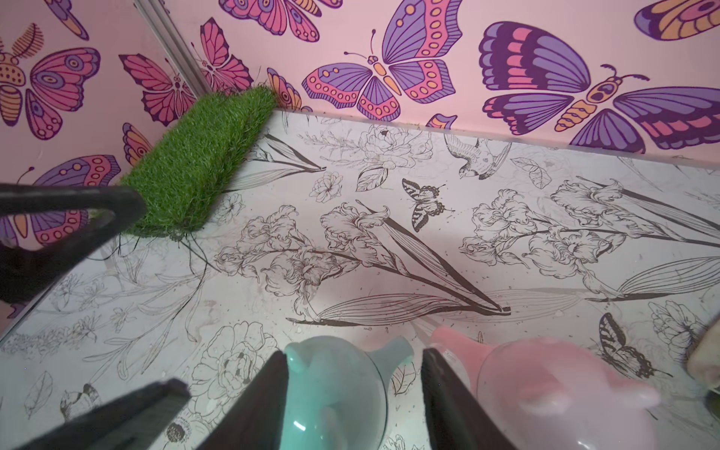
Query: Is the pink baby bottle seen at column 546, row 374 still farther away than 0.03m along the line the tool tip is pointing?
[a] No
[b] Yes
Result: [a]
Query: Do you need to move left to be aligned with the pink baby bottle seen at column 546, row 374?
[a] Yes
[b] No
Result: [b]
